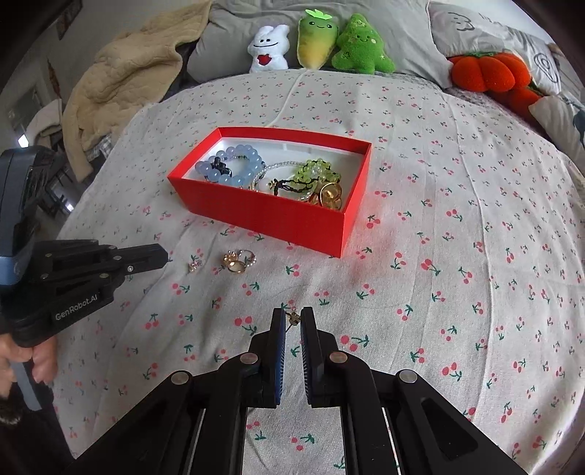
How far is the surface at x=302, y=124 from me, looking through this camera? I'd estimate 28.6 centimetres.
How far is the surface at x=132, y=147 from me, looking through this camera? I'd estimate 43.9 centimetres.
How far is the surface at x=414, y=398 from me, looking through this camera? I'd estimate 5.3 centimetres.
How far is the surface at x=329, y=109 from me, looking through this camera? I'd estimate 29.6 centimetres.
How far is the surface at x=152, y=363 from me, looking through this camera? I'd estimate 14.0 centimetres.
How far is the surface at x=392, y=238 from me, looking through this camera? I'd estimate 18.0 centimetres.
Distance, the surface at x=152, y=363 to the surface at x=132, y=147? 58.0 centimetres
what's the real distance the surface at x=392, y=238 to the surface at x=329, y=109 About 24.7 centimetres apart.
